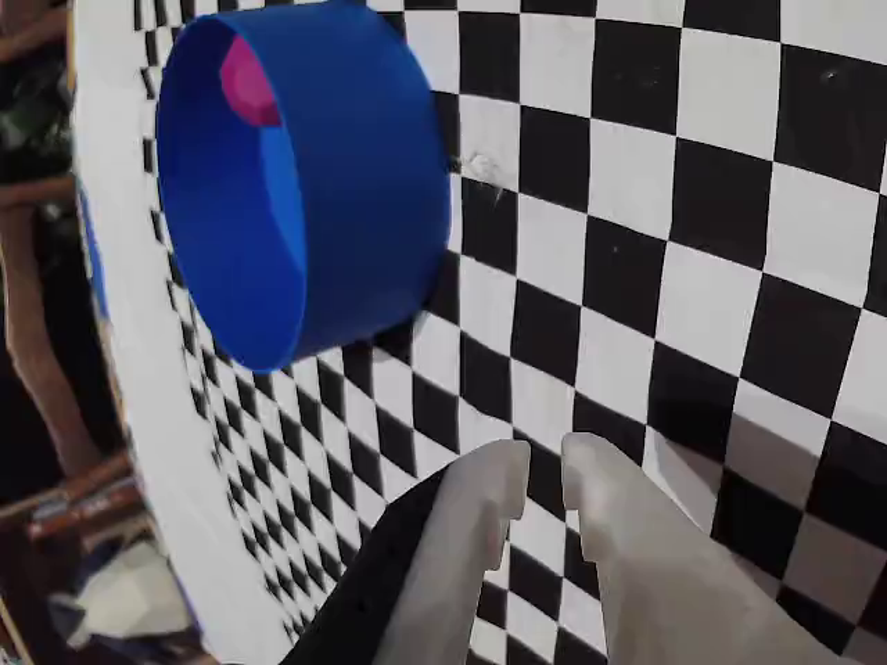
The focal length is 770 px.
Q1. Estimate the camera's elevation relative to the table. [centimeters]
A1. The camera is at 11.4 centimeters.

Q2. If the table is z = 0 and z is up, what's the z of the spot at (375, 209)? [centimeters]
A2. Its height is 2.2 centimeters.

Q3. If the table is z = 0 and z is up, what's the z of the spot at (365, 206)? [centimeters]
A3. Its height is 2.5 centimeters.

